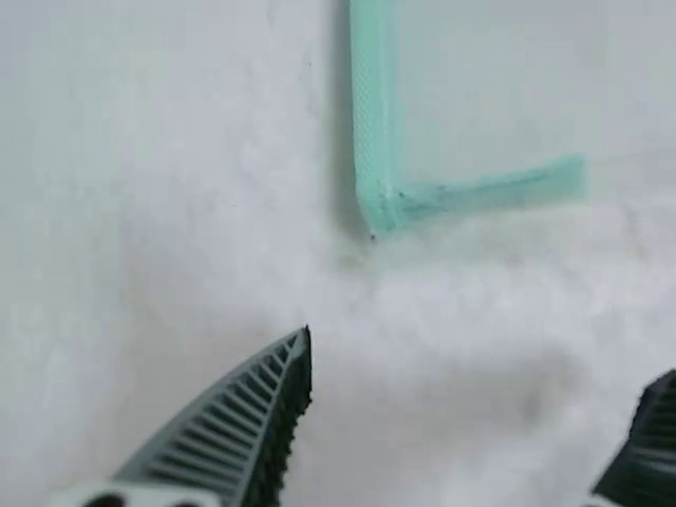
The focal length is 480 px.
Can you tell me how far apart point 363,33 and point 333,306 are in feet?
0.30

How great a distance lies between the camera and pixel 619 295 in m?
0.13

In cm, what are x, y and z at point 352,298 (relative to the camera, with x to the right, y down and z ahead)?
(0.4, 1.5, 15.5)

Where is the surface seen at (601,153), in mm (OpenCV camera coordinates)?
(78, -30, 143)

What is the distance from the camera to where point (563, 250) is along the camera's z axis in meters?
0.14

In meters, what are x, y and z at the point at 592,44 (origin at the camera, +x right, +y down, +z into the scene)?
(0.080, -0.066, 0.151)

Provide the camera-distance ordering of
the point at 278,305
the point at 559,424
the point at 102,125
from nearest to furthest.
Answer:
the point at 559,424, the point at 278,305, the point at 102,125

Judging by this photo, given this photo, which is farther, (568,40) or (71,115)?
(71,115)

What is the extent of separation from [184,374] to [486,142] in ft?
0.42

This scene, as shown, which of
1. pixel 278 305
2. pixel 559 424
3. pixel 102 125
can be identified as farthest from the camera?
pixel 102 125

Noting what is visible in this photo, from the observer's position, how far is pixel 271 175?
0.17 metres

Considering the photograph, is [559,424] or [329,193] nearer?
[559,424]

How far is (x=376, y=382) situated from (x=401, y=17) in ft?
0.42

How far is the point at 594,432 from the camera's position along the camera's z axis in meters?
0.13

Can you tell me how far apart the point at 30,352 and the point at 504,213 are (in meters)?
0.18

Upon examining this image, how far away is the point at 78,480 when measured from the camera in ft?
0.55

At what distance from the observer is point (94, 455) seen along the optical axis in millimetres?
169

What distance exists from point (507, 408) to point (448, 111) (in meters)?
0.10

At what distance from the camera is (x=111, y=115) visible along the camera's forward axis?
0.20 meters

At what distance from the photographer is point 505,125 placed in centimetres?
15.3

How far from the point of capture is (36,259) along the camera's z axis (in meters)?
0.20
